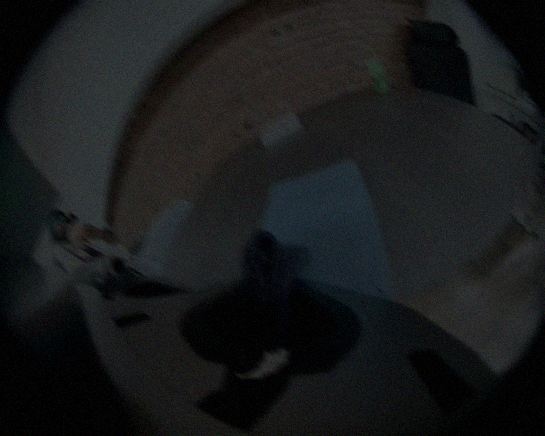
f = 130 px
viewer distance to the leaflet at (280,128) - 44.2 centimetres
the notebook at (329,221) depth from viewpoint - 14.4 centimetres
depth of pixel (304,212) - 17.3 centimetres
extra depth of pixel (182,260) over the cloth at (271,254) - 19.2 centimetres
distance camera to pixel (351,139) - 22.3 centimetres
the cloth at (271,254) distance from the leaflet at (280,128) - 50.4 centimetres
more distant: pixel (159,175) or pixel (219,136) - Pixel (159,175)
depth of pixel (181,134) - 63.2 centimetres
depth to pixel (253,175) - 35.6 centimetres
